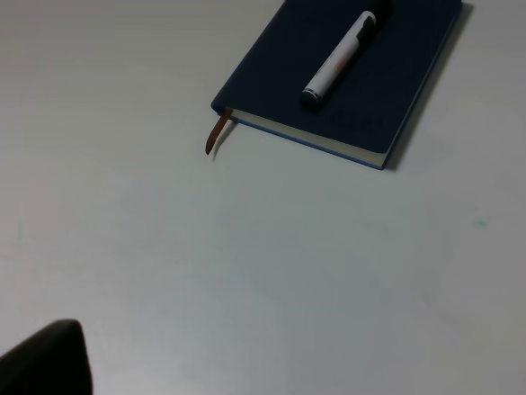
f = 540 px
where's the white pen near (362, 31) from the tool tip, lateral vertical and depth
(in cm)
5.7 centimetres right, 4.1 centimetres up, 37.7 centimetres forward.
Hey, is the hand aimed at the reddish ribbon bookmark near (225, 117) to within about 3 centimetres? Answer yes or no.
No.
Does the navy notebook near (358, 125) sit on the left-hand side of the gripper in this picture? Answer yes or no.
No.
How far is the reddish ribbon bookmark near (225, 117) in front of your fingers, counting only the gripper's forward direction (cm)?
33.5 centimetres.
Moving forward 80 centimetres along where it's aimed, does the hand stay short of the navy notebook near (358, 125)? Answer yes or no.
No.
